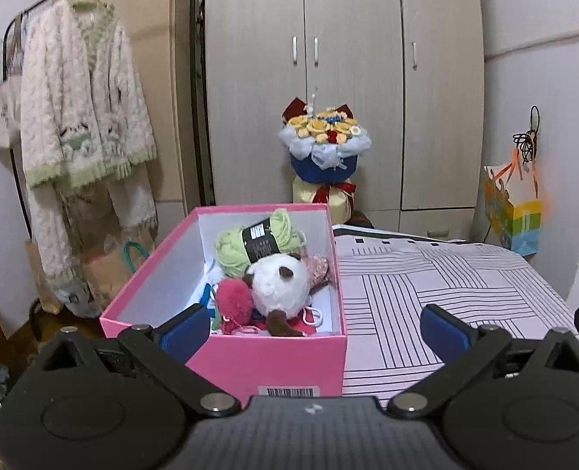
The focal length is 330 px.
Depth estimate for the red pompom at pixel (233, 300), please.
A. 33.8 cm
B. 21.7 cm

A

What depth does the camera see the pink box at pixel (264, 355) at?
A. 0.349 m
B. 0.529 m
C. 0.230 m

C

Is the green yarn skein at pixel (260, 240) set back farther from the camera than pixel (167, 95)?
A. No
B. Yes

A

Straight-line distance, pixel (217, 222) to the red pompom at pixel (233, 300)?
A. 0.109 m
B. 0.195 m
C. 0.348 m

B

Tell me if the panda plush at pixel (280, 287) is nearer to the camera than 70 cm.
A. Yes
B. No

A

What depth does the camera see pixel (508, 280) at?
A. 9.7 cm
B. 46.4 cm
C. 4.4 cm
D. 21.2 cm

B

